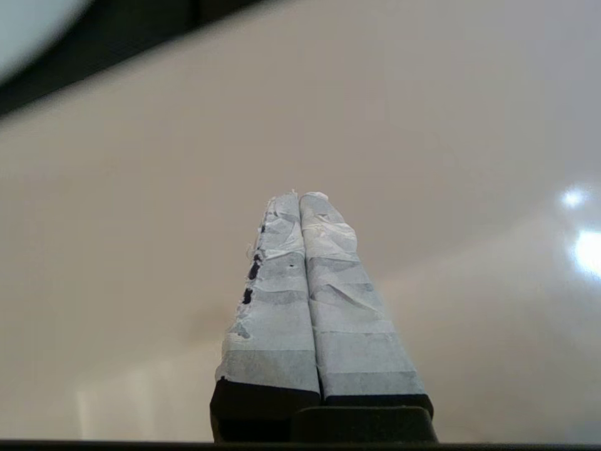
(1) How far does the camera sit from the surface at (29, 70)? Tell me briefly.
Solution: About 28.8 cm.
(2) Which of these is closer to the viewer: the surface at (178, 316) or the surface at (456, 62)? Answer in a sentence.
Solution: The surface at (178, 316) is closer.
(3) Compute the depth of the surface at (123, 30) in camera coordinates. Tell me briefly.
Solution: Close to 28.7 cm.
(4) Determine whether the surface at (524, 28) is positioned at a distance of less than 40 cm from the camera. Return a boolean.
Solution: true
